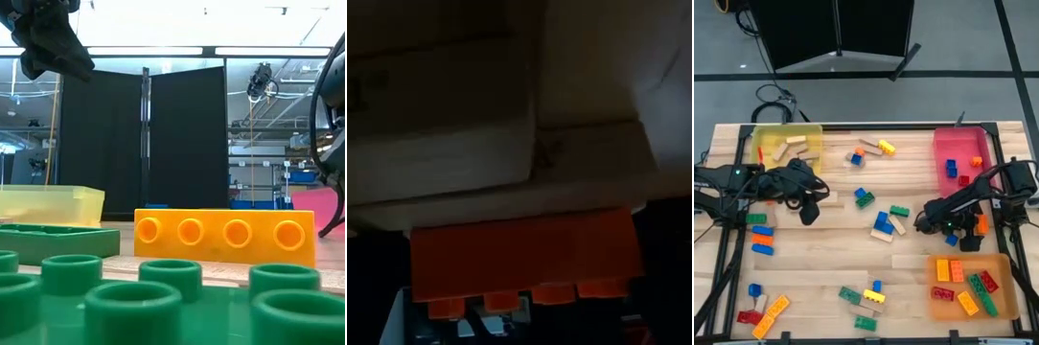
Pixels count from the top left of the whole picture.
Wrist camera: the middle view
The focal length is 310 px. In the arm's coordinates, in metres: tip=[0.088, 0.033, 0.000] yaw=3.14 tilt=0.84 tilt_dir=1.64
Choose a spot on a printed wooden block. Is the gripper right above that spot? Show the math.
Printed wooden block: pixel (354, 105)
Going straight down, the gripper lands at: (508, 194)
Offset right in the image ≈ -0.028 m
Offset up in the image ≈ 0.071 m
Image right, in the arm's axes = (cos(yaw), sin(yaw)) = (cos(3.14), sin(3.14)) = (-1.000, 0.002)
Image up, in the arm's axes = (-sin(yaw), cos(yaw)) = (-0.002, -1.000)
Move = offset right * image right + offset up * image up = -0.028 * (-1.000, 0.002) + 0.071 * (-0.002, -1.000) = (0.028, -0.071) m
New position = tip + move = (0.088, 0.033) + (0.028, -0.071) = (0.116, -0.038) m
Distance to move = sqrt(0.028^2 + (-0.071)^2) = 0.076 m
Lined up (within 0.02 m)? 0.076 >= 0.02, so no
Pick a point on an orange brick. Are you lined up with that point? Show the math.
Orange brick: pixel (522, 254)
Going straight down, the gripper lands at: (508, 194)
Offset right in the image ≈ 0.001 m
Offset up in the image ≈ 0.017 m, after correcting for the viewing angle (in raw pixels, the point is below the landing spot)
Image right, in the arm's axes = (cos(yaw), sin(yaw)) = (cos(3.14), sin(3.14)) = (-1.000, 0.002)
Image up, in the arm's axes = (-sin(yaw), cos(yaw)) = (-0.002, -1.000)
Move = offset right * image right + offset up * image up = 0.001 * (-1.000, 0.002) + 0.017 * (-0.002, -1.000) = (-0.001, -0.017) m
New position = tip + move = (0.088, 0.033) + (-0.001, -0.017) = (0.087, 0.016) m
Distance to move = sqrt((-0.001)^2 + (-0.017)^2) = 0.017 m
Lined up (within 0.02 m)? 0.017 < 0.02, so yes
